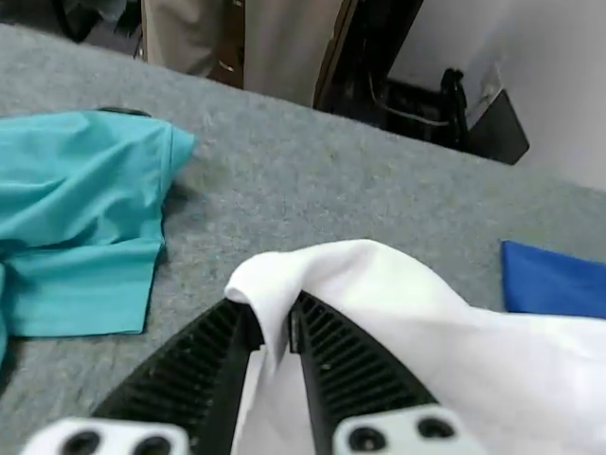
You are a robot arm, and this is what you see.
Say the depth of the point at <146, 93>.
496 mm, roughly.
Guess how far the point at <538, 174> is from the lens.
Close to 515 mm.
Out of the point at <282, 165> and the point at <561, 107>, which one is the farther away?
The point at <561, 107> is more distant.
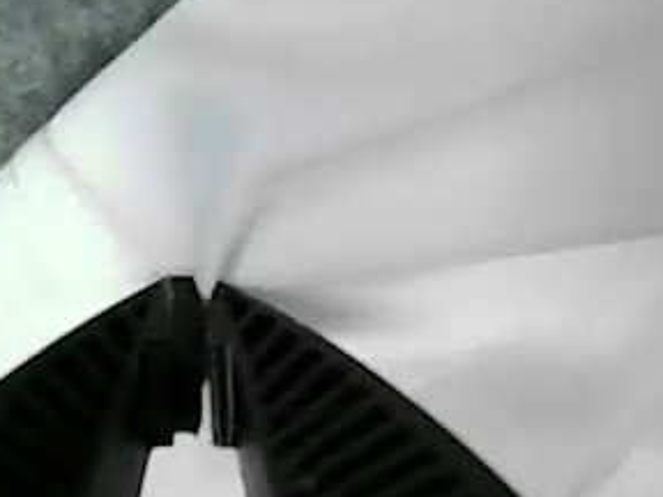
Say the depth of the point at <530, 88>.
140 mm, roughly.
Guess how far the point at <134, 14> is from the lens.
Close to 139 mm.
Out of the point at <203, 320> and the point at <590, 277>, which one is the farther away?
The point at <590, 277> is more distant.
